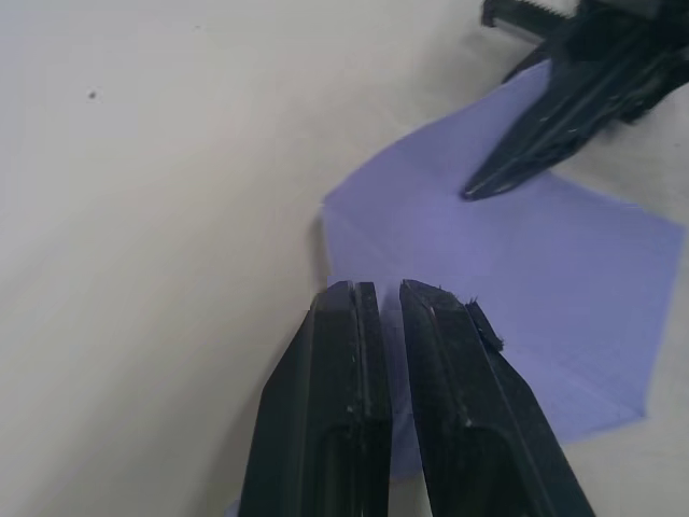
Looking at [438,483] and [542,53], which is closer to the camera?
[438,483]

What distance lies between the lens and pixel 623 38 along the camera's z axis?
13.2 centimetres

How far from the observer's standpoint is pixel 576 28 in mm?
137

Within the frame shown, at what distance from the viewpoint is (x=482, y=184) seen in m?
0.131

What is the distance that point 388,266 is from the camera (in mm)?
117

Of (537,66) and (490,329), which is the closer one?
(490,329)

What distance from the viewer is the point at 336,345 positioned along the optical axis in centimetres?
6.8

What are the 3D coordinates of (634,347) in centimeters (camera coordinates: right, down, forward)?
(7.9, 2.4, 11.4)

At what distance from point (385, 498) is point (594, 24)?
15.2 centimetres

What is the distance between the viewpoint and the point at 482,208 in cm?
13.5

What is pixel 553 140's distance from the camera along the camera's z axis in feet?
0.423

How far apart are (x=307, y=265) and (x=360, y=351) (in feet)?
0.180

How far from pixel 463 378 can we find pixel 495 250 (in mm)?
76

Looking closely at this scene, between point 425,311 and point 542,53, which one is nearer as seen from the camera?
point 425,311

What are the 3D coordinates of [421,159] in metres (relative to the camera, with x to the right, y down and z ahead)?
(0.024, -0.031, 0.135)

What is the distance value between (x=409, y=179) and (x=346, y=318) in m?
0.072

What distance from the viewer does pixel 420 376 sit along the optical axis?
73 millimetres

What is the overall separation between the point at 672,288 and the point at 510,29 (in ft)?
0.384

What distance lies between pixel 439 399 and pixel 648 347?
0.280 ft

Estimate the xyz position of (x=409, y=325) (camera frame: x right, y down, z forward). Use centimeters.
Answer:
(1.3, 1.4, 8.4)

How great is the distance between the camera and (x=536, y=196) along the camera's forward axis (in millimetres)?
140
